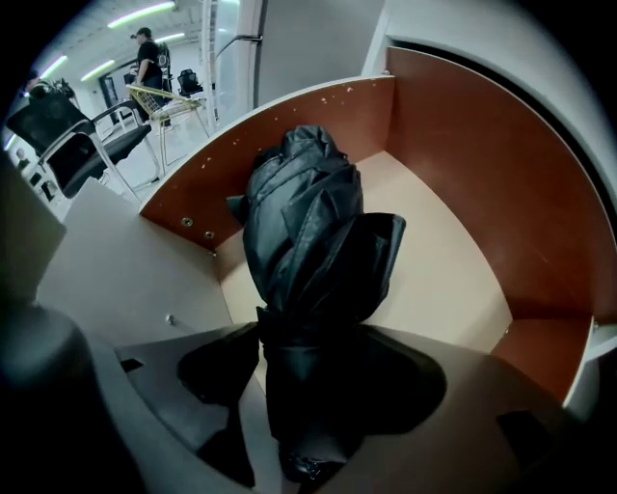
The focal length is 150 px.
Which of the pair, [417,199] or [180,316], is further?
[417,199]

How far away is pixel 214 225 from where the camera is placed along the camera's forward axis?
138 millimetres

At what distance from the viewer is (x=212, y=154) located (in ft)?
0.28

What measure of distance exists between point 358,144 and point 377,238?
0.399ft

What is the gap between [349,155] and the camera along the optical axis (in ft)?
0.48

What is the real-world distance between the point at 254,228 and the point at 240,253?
0.07m

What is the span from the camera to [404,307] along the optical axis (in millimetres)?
107

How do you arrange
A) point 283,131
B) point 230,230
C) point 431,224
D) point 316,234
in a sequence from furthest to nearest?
point 230,230
point 431,224
point 283,131
point 316,234

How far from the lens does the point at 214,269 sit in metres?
0.15

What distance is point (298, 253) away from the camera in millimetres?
78

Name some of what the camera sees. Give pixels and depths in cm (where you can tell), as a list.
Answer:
- open wooden drawer (462, 174)
- folded black umbrella (304, 252): 7.5 cm

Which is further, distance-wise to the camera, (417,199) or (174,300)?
(417,199)

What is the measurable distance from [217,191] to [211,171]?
0.78 inches

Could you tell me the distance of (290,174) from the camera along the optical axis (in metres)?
0.10

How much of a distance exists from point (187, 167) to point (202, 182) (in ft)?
0.06

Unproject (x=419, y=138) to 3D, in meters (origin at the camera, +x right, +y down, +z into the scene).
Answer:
(0.117, -0.118, 0.108)

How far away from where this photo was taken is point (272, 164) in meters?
0.10

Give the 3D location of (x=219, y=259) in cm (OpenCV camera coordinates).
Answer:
(-10.3, 0.9, 15.8)
